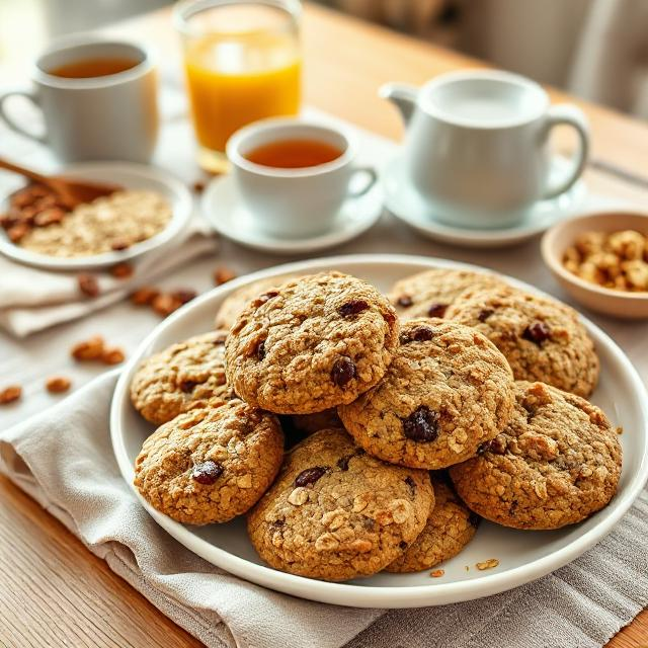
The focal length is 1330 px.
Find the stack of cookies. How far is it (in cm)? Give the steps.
Location: (378, 419)
Opposite edges: (147, 439), (600, 411)
Apparent size = √((600 − 147)² + (439 − 411)²) = 454 px
Actual size ≈ 23.9 cm
Distance from the camera = focal length × actual size ÷ apparent size = 1330 × 23.9 ÷ 454 = 70.0 cm
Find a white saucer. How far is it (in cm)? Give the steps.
Location: (474, 237)
Opposite edges: (385, 205), (567, 217)
Apparent size = √((567 − 385)² + (217 − 205)²) = 182 px
Actual size ≈ 13.1 cm
Distance from the camera = focal length × actual size ÷ apparent size = 1330 × 13.1 ÷ 182 = 95.7 cm
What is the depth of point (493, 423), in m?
0.688
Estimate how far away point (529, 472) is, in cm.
69.4
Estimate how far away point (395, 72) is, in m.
1.173
